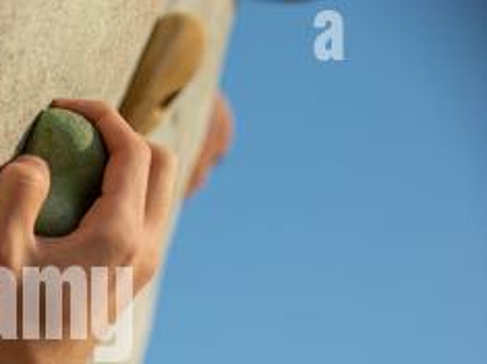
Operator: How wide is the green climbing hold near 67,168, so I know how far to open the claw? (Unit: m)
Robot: 0.052 metres.
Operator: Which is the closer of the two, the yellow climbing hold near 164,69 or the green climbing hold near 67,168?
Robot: The green climbing hold.
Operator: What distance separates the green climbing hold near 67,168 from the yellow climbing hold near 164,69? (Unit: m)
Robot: 0.243 metres.
